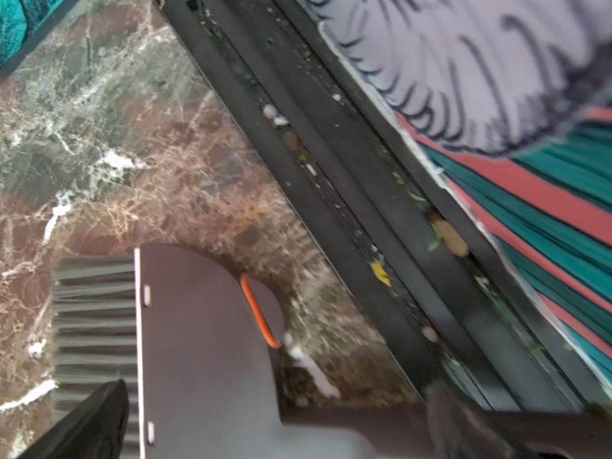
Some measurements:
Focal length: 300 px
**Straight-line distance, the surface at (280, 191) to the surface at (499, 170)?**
8.9 cm

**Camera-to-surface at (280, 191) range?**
14.2 cm

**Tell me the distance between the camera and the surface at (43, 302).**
15.9 cm

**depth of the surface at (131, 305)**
15.0 cm

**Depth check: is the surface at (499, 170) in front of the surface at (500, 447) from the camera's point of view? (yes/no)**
no

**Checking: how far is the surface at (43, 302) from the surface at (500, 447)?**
21.2 cm

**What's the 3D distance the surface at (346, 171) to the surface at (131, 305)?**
12.7 cm

